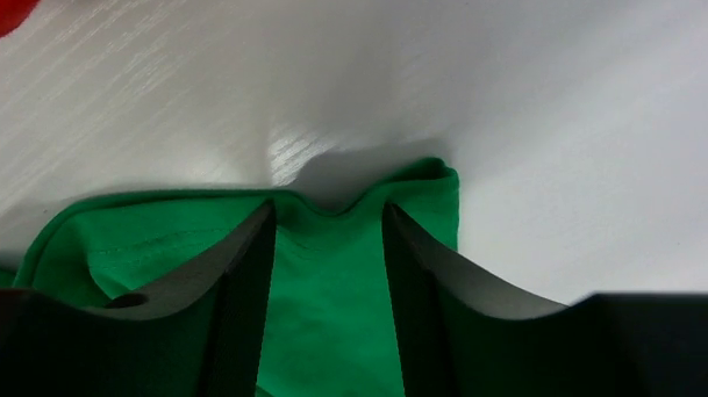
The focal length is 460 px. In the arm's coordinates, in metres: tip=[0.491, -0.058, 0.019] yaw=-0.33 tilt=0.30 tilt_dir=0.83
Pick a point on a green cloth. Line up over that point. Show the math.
Green cloth: pixel (329, 373)
Spot straight below the gripper: (326, 213)
Offset right in the image ~ 0.001 m
Offset up in the image ~ -0.092 m
Image right, in the arm's axes = (cos(yaw), sin(yaw)) = (cos(-0.33), sin(-0.33)) = (0.946, -0.324)
Image up, in the arm's axes = (-sin(yaw), cos(yaw)) = (0.324, 0.946)
Move = offset right * image right + offset up * image up = 0.001 * (0.946, -0.324) + (-0.092) * (0.324, 0.946) = (-0.029, -0.087) m
Target = tip + move = (0.491, -0.058) + (-0.029, -0.087) = (0.462, -0.145) m
Length of the move = sqrt((-0.029)**2 + (-0.087)**2) = 0.092 m
Already lined up (within 0.02 m)? 0.092 >= 0.02, so no
